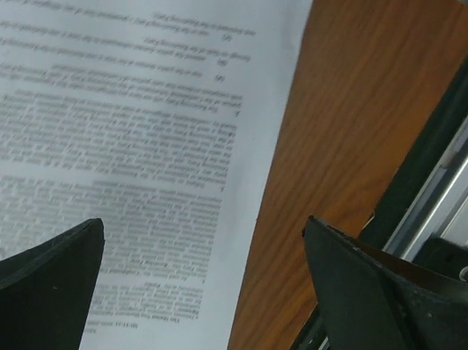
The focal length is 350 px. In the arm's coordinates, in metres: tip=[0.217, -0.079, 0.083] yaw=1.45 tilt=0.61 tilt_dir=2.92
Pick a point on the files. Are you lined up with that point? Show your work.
Files: pixel (92, 142)
Spot straight below the gripper: (195, 180)
Offset right in the picture ≈ -0.061 m
Offset up in the picture ≈ 0.025 m
Picture right, in the arm's axes = (cos(yaw), sin(yaw)) = (cos(1.45), sin(1.45)) = (0.121, 0.993)
Picture up, in the arm's axes = (-sin(yaw), cos(yaw)) = (-0.993, 0.121)
Move = offset right × picture right + offset up × picture up = -0.061 × (0.121, 0.993) + 0.025 × (-0.993, 0.121) = (-0.032, -0.058) m
Goal = tip + move = (0.217, -0.079) + (-0.032, -0.058) = (0.185, -0.137) m
Length of the move = √((-0.032)² + (-0.058)²) = 0.066 m
Lined up (within 0.02 m)? 0.066 ≥ 0.02, so no
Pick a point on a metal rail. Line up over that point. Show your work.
Metal rail: pixel (439, 221)
Spot straight below the gripper: (195, 180)
Offset right in the picture ≈ 0.178 m
Offset up in the picture ≈ -0.037 m
Picture right, in the arm's axes = (cos(yaw), sin(yaw)) = (cos(1.45), sin(1.45)) = (0.121, 0.993)
Picture up, in the arm's axes = (-sin(yaw), cos(yaw)) = (-0.993, 0.121)
Move = offset right × picture right + offset up × picture up = 0.178 × (0.121, 0.993) + (-0.037) × (-0.993, 0.121) = (0.058, 0.172) m
Goal = tip + move = (0.217, -0.079) + (0.058, 0.172) = (0.275, 0.093) m
Length of the move = √(0.058² + 0.172²) = 0.182 m
Lined up to begin with (within 0.02 m)? 0.182 ≥ 0.02, so no
